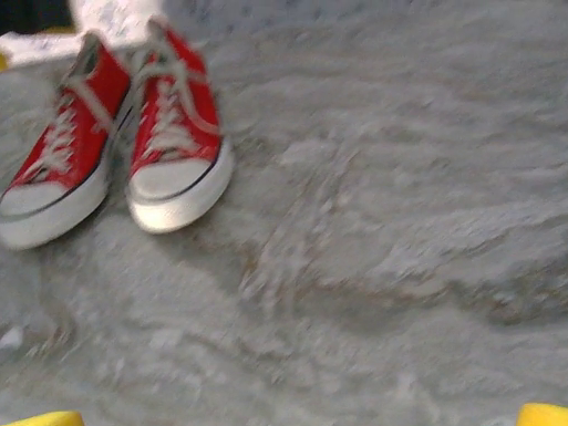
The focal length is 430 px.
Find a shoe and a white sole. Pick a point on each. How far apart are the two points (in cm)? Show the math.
Shoe: pixel (182, 155), depth: about 36.4 cm
White sole: pixel (157, 216), depth: about 33.9 cm
Offset across the image: about 5.6 cm
Depth offset = 36.4 - 33.9 = 2.5 cm
Total distance = sqrt(offset across the image^2 + depth offset^2) = sqrt(5.6^2 + 2.5^2) = 6.1 cm
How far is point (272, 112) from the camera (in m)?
0.441
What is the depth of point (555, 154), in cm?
34.6
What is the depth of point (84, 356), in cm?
31.8
